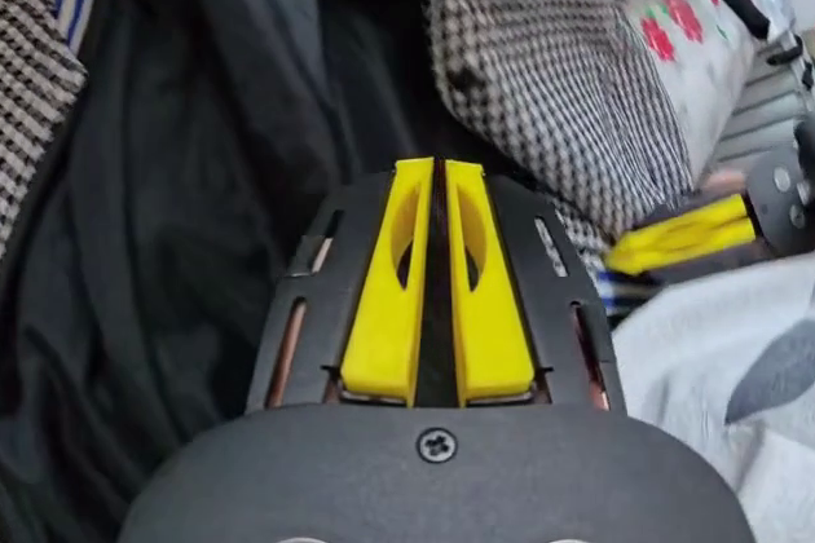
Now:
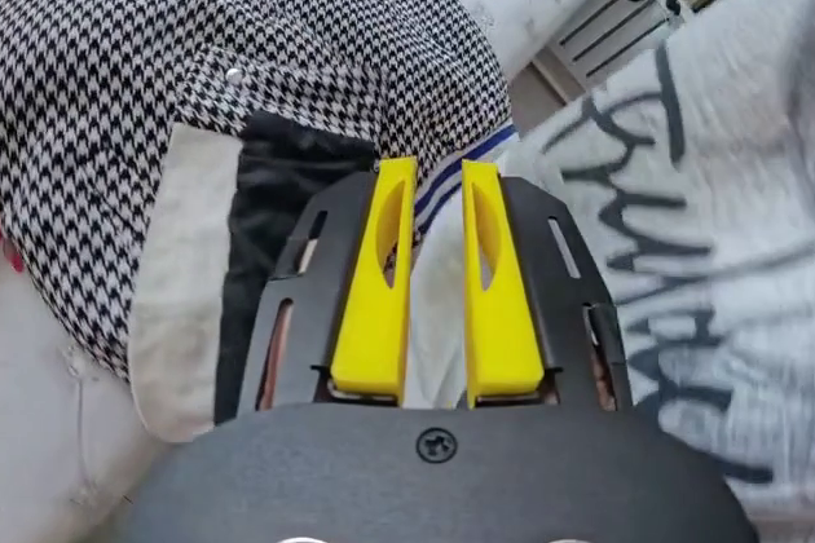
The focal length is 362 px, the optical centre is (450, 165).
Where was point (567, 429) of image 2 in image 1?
on the gripper
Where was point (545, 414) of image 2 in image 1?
on the gripper
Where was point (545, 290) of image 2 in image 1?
on the gripper
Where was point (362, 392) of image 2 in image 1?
on the gripper
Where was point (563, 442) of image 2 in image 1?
on the gripper
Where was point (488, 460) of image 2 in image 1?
on the gripper
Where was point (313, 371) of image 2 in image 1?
on the gripper
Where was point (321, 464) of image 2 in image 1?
on the gripper
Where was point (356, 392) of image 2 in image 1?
on the gripper
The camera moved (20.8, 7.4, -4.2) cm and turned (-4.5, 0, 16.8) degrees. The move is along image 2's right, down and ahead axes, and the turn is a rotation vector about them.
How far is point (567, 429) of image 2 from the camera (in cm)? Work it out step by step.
Match in image 1: it moves with the camera, so can't triangulate
Depth ≈ 4.7 cm
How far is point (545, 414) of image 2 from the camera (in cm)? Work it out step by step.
Match in image 1: it moves with the camera, so can't triangulate
Depth ≈ 5.0 cm
